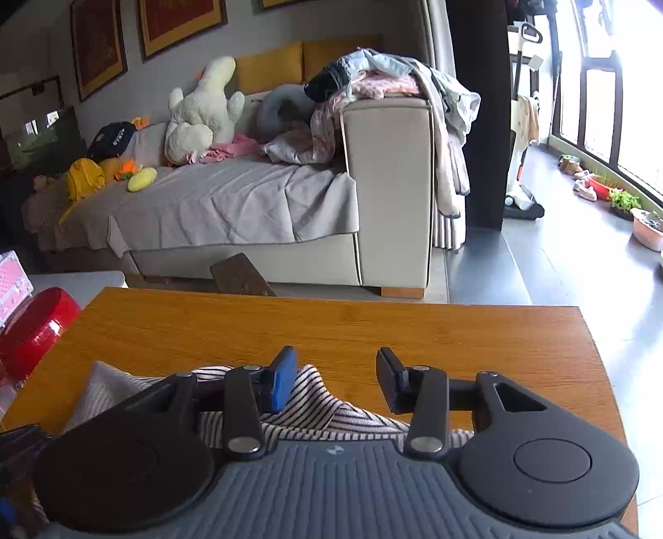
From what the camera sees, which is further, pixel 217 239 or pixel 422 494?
pixel 217 239

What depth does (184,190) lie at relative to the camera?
3.389 feet

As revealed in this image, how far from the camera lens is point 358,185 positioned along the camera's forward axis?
32.65 inches

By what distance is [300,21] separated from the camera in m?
1.187

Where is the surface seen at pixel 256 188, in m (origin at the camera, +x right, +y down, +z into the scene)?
(-0.247, -0.290, 0.909)

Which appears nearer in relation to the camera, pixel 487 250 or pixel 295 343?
pixel 295 343

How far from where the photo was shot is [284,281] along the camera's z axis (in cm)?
109.8

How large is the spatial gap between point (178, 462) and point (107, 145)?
222.3cm

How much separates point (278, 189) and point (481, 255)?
88.1 centimetres

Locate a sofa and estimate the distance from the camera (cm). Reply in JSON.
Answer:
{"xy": [248, 199], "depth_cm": 91.9}

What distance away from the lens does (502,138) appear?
1.083m

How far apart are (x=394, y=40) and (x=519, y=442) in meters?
1.684

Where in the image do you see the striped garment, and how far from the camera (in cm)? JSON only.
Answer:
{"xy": [331, 414], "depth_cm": 16.1}

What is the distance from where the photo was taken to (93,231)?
3.900 feet

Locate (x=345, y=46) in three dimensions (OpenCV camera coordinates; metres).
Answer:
(0.047, -1.164, 1.196)

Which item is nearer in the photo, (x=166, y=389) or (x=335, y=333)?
(x=166, y=389)

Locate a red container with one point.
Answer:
(32, 331)

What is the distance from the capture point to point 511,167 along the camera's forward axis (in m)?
1.395

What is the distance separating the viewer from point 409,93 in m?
0.724

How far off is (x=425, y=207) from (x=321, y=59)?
1.035 metres
